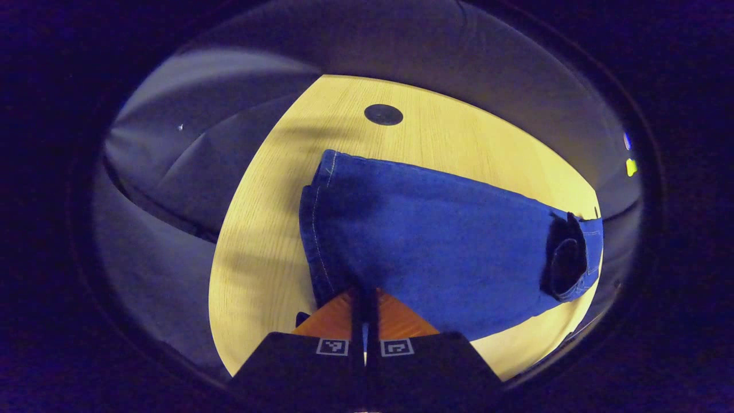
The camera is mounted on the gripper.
**Question:** Camera-to-surface at (309, 127) range?
Options: 8 in | 4 in | 2 in
**Answer:** 8 in

**Question:** Let me know whether the jeans located at (436, 241) is farther from the camera than 4.9 in.
Options: No | Yes
**Answer:** Yes

**Question:** Please report the distance between the lens and the surface at (490, 208).
Options: 13 in | 7 in
**Answer:** 7 in

**Question:** depth from camera for the surface at (506, 168)
Options: 14 in | 5 in | 9 in
**Answer:** 9 in

